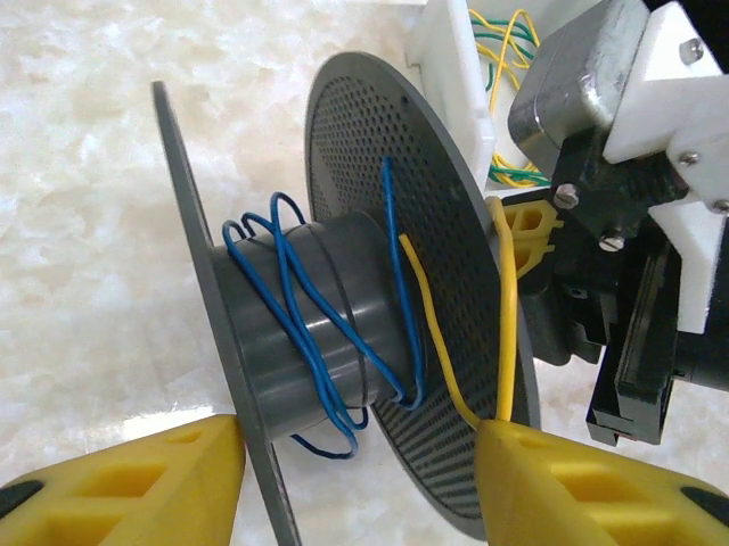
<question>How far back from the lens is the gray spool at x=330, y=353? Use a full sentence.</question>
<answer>From where the picture was taken, the gray spool at x=330, y=353 is about 14 cm away.</answer>
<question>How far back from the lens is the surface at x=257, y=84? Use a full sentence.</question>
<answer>From where the picture was taken, the surface at x=257, y=84 is about 31 cm away.</answer>
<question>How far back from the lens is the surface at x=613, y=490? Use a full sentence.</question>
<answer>From where the picture was taken, the surface at x=613, y=490 is about 7 cm away.</answer>
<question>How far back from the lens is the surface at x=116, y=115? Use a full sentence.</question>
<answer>From where the picture was taken, the surface at x=116, y=115 is about 29 cm away.</answer>
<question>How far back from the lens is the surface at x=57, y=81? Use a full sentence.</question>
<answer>From where the picture was taken, the surface at x=57, y=81 is about 29 cm away.</answer>
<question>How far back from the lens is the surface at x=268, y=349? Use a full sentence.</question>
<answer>From where the picture was taken, the surface at x=268, y=349 is about 13 cm away.</answer>
